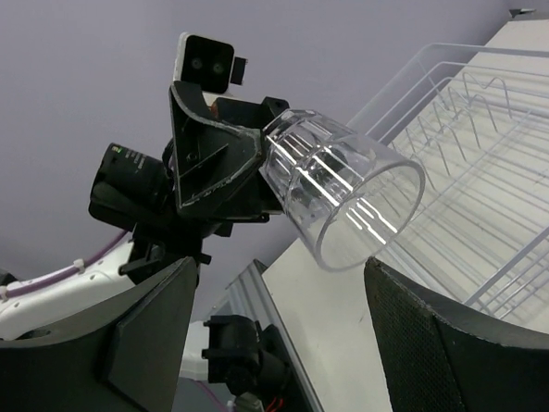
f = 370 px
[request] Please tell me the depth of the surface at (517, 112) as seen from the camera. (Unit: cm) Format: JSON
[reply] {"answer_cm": 55.3}
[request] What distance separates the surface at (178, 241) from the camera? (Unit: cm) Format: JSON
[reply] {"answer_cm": 35.1}
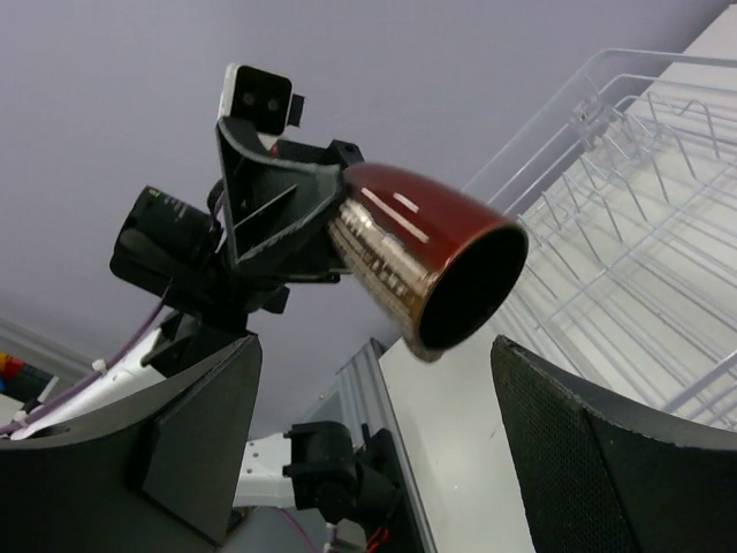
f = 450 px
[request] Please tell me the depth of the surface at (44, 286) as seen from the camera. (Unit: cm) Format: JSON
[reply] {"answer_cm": 63.2}
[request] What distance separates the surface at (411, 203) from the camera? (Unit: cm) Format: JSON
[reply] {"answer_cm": 18.2}
